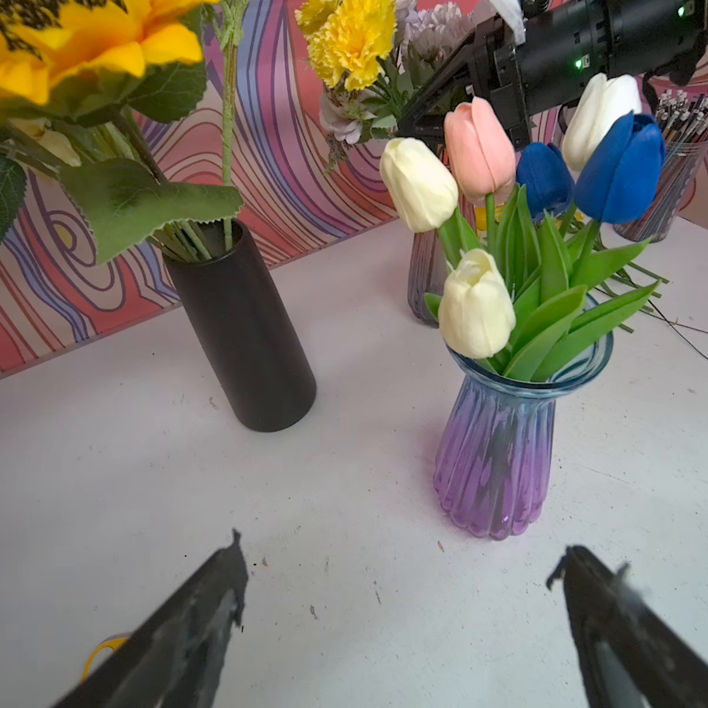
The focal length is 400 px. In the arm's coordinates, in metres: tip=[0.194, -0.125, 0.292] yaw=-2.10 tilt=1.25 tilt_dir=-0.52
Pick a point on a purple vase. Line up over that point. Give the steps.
Purple vase: at (496, 446)
Where the gripper would land: (410, 705)
Gap right in the picture ~ 0.065 m
Gap up in the picture ~ 0.119 m
Picture right, in the arm's axes = (cos(yaw), sin(yaw)) = (cos(-2.10), sin(-2.10)) = (-0.505, -0.863)
Picture up, in the arm's axes = (-sin(yaw), cos(yaw)) = (0.863, -0.505)
Move = gap right * picture right + gap up * picture up = 0.065 * (-0.505, -0.863) + 0.119 * (0.863, -0.505) = (0.070, -0.116) m
Target = tip + move = (0.194, -0.125) + (0.070, -0.116) = (0.264, -0.241) m
Distance to move = sqrt(0.070**2 + (-0.116)**2) = 0.135 m
Already lined up (within 0.02 m)? 0.135 >= 0.02, so no
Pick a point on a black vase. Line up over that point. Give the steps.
Black vase: at (228, 293)
Where the gripper would land: (410, 705)
Gap right in the picture ~ -0.144 m
Gap up in the picture ~ 0.232 m
Picture right, in the arm's axes = (cos(yaw), sin(yaw)) = (cos(-2.10), sin(-2.10)) = (-0.505, -0.863)
Picture up, in the arm's axes = (-sin(yaw), cos(yaw)) = (0.863, -0.505)
Move = gap right * picture right + gap up * picture up = -0.144 * (-0.505, -0.863) + 0.232 * (0.863, -0.505) = (0.273, 0.007) m
Target = tip + move = (0.194, -0.125) + (0.273, 0.007) = (0.467, -0.118) m
Distance to move = sqrt(0.273**2 + 0.007**2) = 0.273 m
Already lined up (within 0.02 m)? 0.273 >= 0.02, so no
